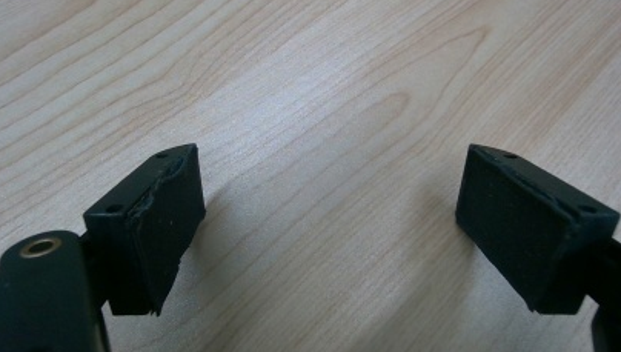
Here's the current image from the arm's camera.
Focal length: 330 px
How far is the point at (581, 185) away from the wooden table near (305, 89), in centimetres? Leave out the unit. 9.5
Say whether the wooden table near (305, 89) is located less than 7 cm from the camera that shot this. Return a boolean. false
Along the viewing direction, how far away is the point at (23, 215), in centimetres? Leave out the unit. 9.8
